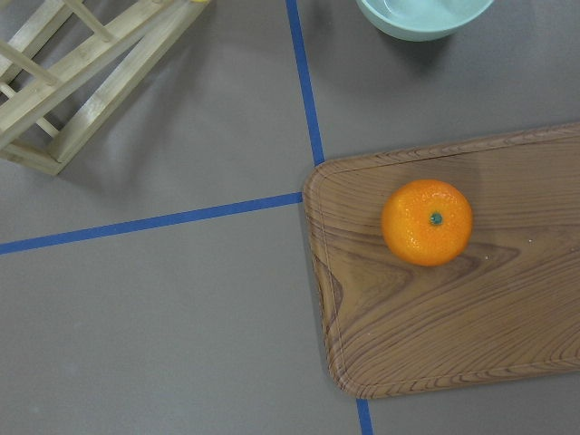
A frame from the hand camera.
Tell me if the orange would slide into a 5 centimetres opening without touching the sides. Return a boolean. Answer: false
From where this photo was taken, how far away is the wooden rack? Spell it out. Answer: thirty-five centimetres
